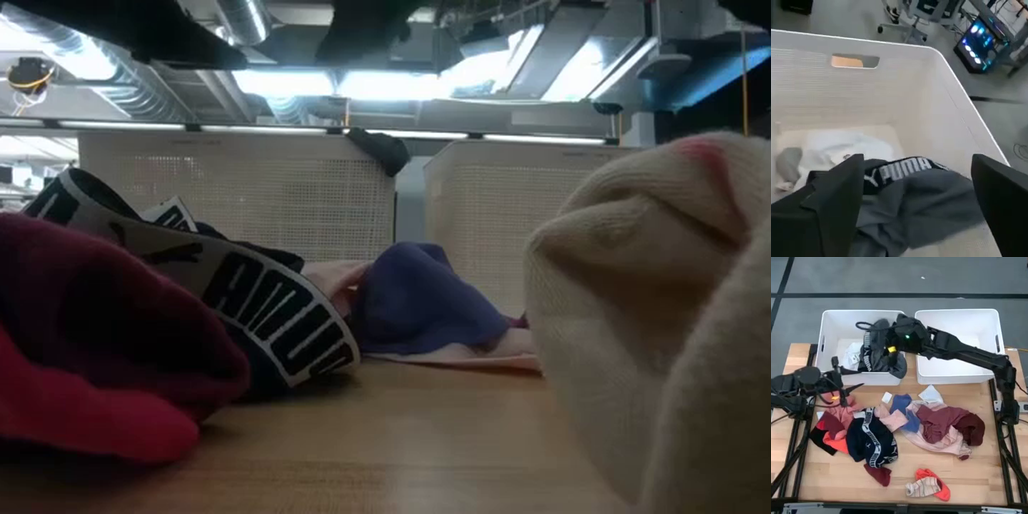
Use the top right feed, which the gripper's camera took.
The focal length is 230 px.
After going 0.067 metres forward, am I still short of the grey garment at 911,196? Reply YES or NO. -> YES
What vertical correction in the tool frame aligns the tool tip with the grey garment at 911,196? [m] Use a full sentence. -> The vertical component of the grey garment at 911,196's offset from the gripper axis, in the wrist image, is 0.136 metres down.
